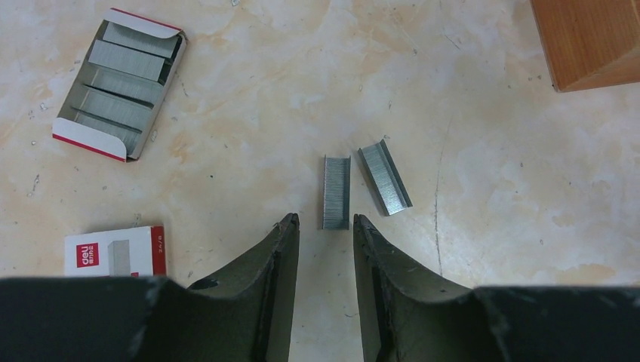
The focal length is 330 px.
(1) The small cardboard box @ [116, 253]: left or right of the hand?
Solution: Left
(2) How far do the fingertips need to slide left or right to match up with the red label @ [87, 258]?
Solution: Left: 10.6cm
